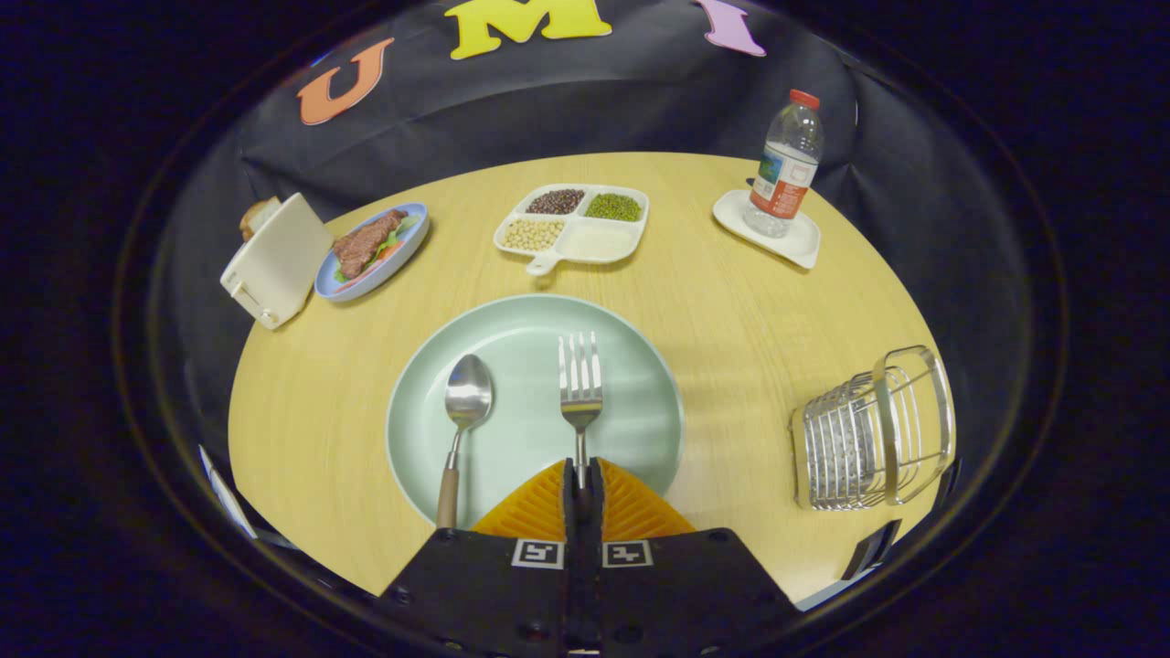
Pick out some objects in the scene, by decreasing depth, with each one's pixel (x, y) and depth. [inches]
- white divided dish: [583, 239]; 11.2 in
- brown meat steak: [355, 249]; 11.1 in
- white divided dish: [801, 245]; 10.8 in
- blue oval plate: [399, 250]; 10.7 in
- light green plate: [639, 427]; 6.9 in

